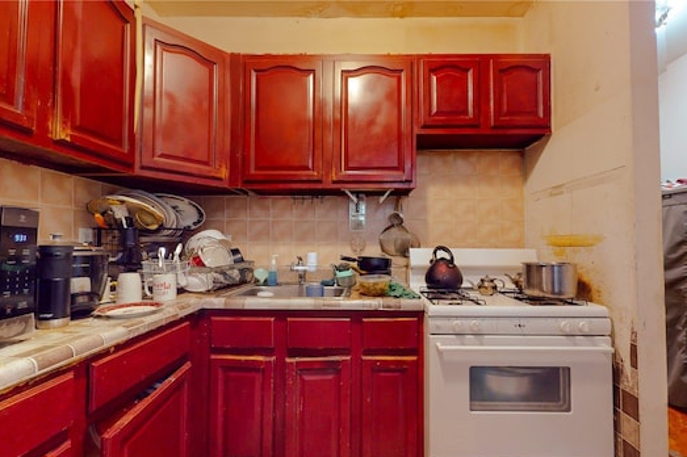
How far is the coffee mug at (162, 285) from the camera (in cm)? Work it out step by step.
Endpoints: (143, 287), (177, 287)
Actual size ≈ 14.3 cm
Size in pixels = 177 - 143 = 34 px
Focal length ≈ 300 px
Distance from the camera = focal length · actual size / size in pixels = 300 · 14.3 / 34 = 126.2 cm
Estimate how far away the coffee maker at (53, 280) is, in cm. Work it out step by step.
Endpoints: (55, 242), (53, 328)
Actual size ≈ 25.2 cm
Size in pixels = √((55 - 53)² + (328 - 242)²) = 86 px
Distance from the camera = focal length · actual size / size in pixels = 300 · 25.2 / 86 = 87.9 cm
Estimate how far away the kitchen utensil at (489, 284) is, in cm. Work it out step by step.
Endpoints: (476, 285), (505, 285)
Actual size ≈ 15.0 cm
Size in pixels = 505 - 476 = 29 px
Distance from the camera = focal length · actual size / size in pixels = 300 · 15.0 / 29 = 155.2 cm
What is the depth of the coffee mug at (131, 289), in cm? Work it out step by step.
Endpoints: (128, 272), (128, 303)
Actual size ≈ 12.4 cm
Size in pixels = 303 - 272 = 31 px
Distance from the camera = focal length · actual size / size in pixels = 300 · 12.4 / 31 = 120.0 cm
